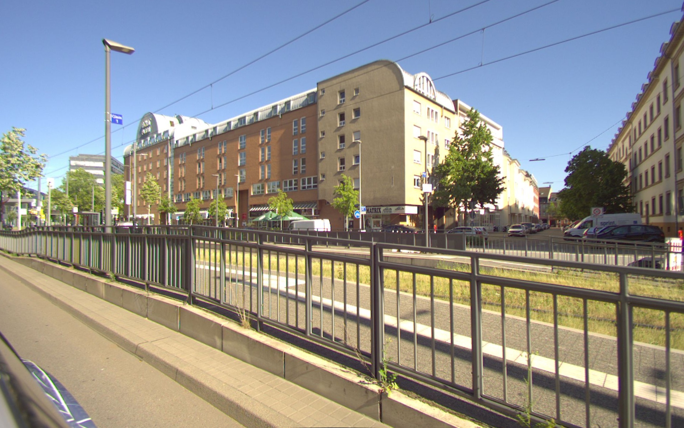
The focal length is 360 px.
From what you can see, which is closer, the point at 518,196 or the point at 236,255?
the point at 236,255

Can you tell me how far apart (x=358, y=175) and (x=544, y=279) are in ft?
109

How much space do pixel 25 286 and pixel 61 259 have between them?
909 millimetres

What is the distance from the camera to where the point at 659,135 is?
3451 centimetres

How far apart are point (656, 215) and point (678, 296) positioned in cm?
3872

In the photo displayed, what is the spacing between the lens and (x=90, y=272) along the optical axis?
731cm

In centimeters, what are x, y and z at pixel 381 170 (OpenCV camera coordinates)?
(504, -455, 3967)

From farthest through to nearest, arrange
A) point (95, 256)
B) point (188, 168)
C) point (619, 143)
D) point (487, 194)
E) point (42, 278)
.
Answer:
point (188, 168)
point (619, 143)
point (487, 194)
point (42, 278)
point (95, 256)

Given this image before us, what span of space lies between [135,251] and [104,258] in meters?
1.56

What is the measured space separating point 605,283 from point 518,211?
7049 centimetres

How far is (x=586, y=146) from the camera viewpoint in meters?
50.2

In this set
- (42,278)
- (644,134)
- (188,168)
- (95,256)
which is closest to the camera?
(95,256)

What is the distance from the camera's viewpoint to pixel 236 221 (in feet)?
201

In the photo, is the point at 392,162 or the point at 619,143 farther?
the point at 619,143

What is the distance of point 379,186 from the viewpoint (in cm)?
3977

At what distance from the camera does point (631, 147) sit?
48.0 meters

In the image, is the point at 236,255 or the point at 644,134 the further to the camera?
the point at 644,134

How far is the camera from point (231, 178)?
201 feet

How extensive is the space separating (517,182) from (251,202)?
53.4 meters

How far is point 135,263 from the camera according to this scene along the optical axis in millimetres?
5664

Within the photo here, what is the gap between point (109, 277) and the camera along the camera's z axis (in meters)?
6.84

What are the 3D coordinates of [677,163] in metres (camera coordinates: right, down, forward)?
(27.28, -3.83, 28.49)

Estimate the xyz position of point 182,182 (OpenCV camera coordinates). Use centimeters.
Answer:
(-3202, -621, 7360)
